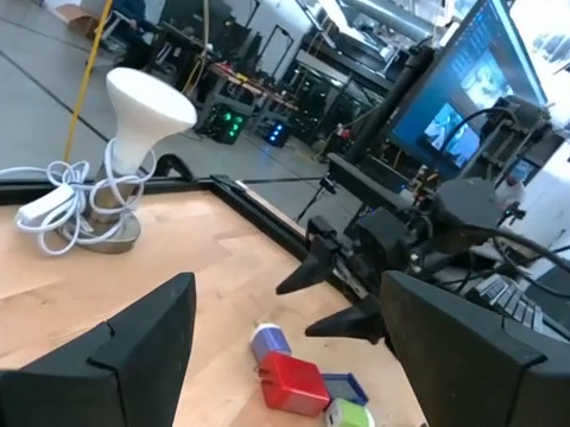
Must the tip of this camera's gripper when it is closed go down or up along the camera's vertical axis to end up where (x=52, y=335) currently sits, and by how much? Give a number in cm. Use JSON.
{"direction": "down", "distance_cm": 7.0}

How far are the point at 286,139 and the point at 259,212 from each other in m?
4.735

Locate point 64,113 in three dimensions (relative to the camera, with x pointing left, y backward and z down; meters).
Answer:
(1.745, -2.900, -0.797)

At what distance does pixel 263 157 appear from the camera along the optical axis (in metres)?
5.096

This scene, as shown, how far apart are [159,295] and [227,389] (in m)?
0.274

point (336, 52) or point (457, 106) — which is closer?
point (457, 106)

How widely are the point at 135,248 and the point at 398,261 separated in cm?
28.5

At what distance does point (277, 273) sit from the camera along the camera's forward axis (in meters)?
0.584

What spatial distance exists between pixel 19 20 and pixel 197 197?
5047 mm

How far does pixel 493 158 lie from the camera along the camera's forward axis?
0.522 m

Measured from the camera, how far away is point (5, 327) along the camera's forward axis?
251 millimetres

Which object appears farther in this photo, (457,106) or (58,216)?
(457,106)

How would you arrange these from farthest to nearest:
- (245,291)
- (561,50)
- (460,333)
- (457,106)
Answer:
(561,50), (457,106), (245,291), (460,333)

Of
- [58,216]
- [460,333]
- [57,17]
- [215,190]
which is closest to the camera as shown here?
[460,333]

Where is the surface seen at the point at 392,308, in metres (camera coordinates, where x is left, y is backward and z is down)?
(-0.027, -0.101, 0.025)

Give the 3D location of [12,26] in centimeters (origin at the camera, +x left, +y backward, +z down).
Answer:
(303.2, -401.5, -208.8)

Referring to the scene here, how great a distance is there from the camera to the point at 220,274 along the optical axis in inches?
19.10

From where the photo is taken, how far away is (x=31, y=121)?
2450mm

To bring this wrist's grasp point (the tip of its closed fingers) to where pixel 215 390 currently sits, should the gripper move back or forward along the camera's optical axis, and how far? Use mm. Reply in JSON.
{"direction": "forward", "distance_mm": 206}

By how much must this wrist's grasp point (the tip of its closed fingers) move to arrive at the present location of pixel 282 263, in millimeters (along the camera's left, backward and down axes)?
(6, -517, 62)

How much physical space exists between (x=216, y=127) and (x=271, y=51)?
126.2cm

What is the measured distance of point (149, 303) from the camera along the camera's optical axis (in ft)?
0.266

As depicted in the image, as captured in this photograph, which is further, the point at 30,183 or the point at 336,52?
the point at 336,52

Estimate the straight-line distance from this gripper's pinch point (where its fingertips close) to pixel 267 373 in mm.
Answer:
276

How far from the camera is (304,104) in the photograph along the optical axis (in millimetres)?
5223

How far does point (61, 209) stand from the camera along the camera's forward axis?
13.56 inches

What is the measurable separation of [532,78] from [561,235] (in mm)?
4130
